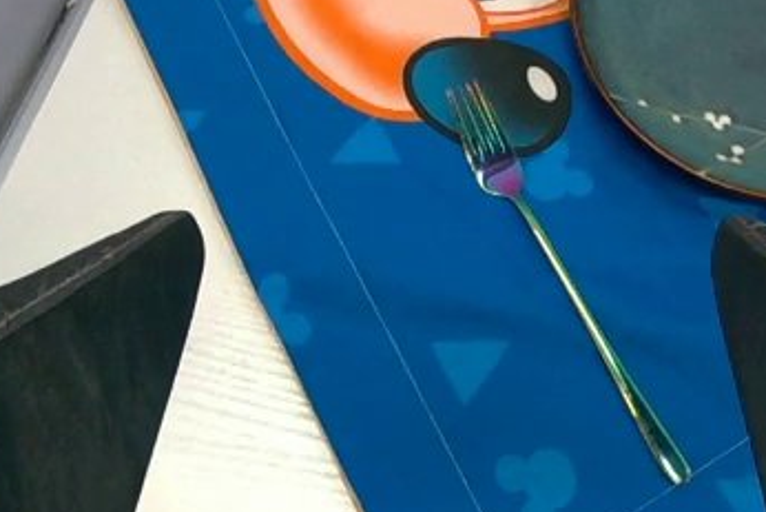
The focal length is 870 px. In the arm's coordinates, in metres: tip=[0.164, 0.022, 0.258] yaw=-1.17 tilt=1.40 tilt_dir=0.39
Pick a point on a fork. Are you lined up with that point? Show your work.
Fork: at (490, 151)
Going straight down, the gripper lands at: (419, 459)
Offset right in the picture ≈ 0.028 m
Offset up in the picture ≈ 0.148 m
Picture right, in the arm's axes = (cos(yaw), sin(yaw)) = (cos(-1.17), sin(-1.17)) = (0.390, -0.921)
Picture up, in the arm's axes = (-sin(yaw), cos(yaw)) = (0.921, 0.390)
Move = offset right × picture right + offset up × picture up = 0.028 × (0.390, -0.921) + 0.148 × (0.921, 0.390) = (0.147, 0.032) m
Goal = tip + move = (0.164, 0.022) + (0.147, 0.032) = (0.311, 0.054) m
Length of the move = √(0.147² + 0.032²) = 0.150 m
Lined up (within 0.02 m)? 0.150 ≥ 0.02, so no
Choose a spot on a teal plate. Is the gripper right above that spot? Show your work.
Teal plate: at (760, 34)
Going straight down, the gripper lands at: (419, 459)
Offset right in the picture ≈ 0.179 m
Offset up in the picture ≈ 0.228 m
Picture right, in the arm's axes = (cos(yaw), sin(yaw)) = (cos(-1.17), sin(-1.17)) = (0.390, -0.921)
Picture up, in the arm's axes = (-sin(yaw), cos(yaw)) = (0.921, 0.390)
Move = offset right × picture right + offset up × picture up = 0.179 × (0.390, -0.921) + 0.228 × (0.921, 0.390) = (0.280, -0.076) m
Goal = tip + move = (0.164, 0.022) + (0.280, -0.076) = (0.444, -0.054) m
Length of the move = √(0.280² + (-0.076)²) = 0.290 m
Lined up (within 0.02 m)? 0.290 ≥ 0.02, so no
